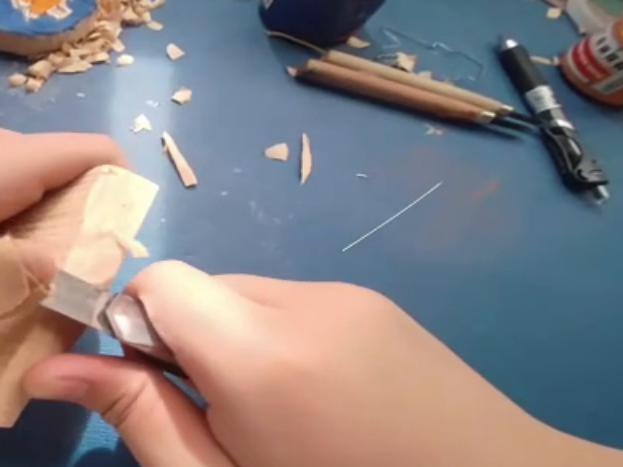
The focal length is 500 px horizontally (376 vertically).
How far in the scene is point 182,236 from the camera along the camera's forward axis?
0.227 metres

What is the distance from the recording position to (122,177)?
138 mm

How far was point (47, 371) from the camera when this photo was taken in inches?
3.84

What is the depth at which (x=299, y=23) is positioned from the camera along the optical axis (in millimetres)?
317

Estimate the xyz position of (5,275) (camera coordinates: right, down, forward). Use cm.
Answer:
(-5.3, 0.9, 7.9)

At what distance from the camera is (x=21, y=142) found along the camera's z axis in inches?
4.87

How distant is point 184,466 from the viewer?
104mm

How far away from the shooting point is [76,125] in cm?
22.9

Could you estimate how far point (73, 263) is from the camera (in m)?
0.114

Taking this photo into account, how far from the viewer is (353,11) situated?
1.045ft
